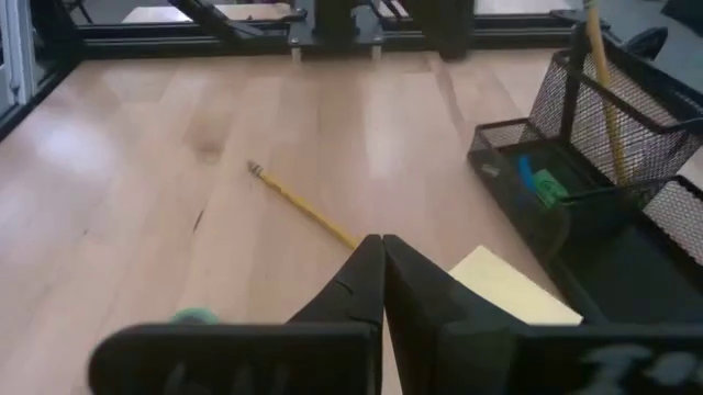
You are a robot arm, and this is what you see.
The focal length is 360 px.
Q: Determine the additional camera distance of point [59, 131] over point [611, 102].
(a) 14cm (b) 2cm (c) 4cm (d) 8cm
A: a
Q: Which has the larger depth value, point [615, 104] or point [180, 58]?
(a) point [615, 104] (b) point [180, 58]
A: b
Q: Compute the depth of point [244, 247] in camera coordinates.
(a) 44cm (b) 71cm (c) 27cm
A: c
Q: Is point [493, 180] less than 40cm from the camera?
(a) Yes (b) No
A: a
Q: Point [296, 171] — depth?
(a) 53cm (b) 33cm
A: b
